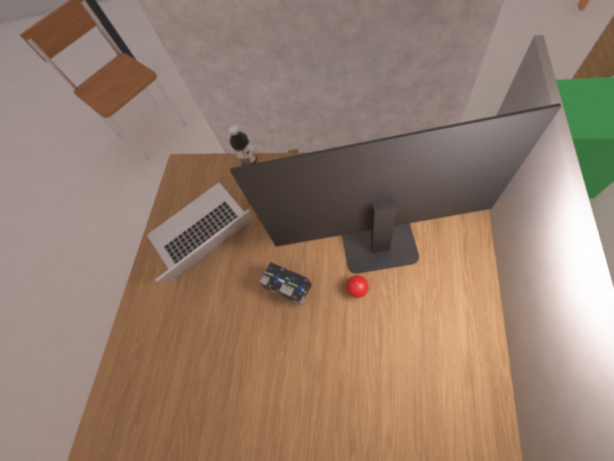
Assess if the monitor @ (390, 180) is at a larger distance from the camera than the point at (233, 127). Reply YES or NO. NO.
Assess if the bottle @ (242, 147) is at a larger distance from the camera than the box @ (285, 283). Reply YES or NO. YES.
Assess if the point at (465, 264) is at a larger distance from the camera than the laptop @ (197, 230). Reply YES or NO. NO.
